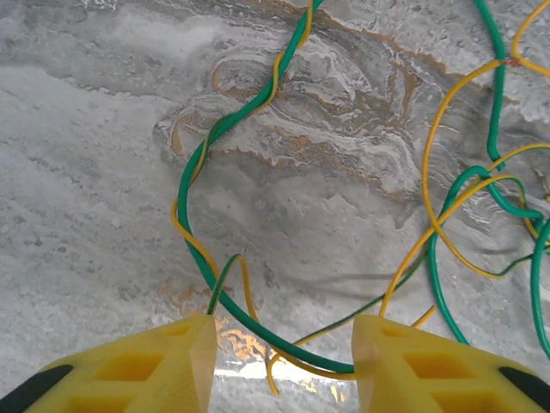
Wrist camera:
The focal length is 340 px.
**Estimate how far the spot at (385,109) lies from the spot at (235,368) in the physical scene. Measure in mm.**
116 millimetres.

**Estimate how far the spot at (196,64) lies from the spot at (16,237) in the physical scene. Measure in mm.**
88 millimetres.

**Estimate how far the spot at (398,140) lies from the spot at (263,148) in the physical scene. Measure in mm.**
53 millimetres.

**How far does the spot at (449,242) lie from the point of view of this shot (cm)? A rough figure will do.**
13 centimetres.

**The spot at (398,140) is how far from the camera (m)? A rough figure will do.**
0.13 metres.

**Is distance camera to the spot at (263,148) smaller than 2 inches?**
No.

